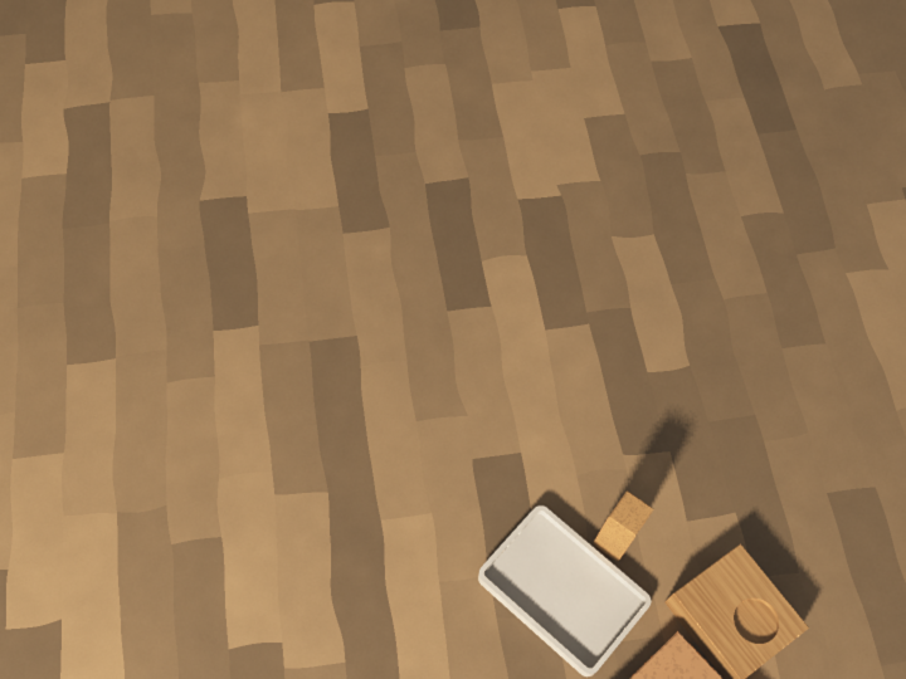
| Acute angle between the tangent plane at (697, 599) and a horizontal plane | 0° |
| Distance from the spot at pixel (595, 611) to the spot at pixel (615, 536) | 2 inches |
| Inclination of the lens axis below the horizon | 64° |
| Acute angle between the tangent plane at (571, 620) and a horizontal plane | 0° |
